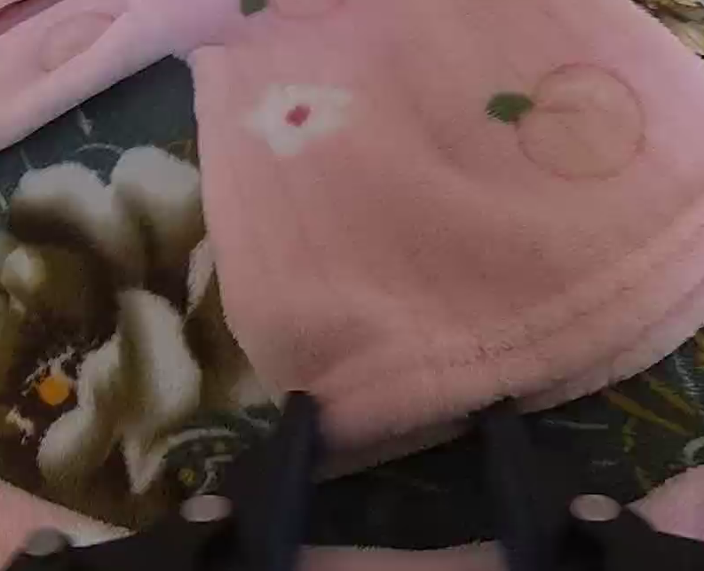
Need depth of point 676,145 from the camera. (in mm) 121 millimeters
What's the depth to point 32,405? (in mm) 139 millimeters
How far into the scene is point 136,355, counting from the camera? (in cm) 14.5 centimeters
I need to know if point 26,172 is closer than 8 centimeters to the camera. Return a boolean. False
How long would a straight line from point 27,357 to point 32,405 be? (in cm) 1.6 centimeters
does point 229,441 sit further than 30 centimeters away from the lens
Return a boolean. False
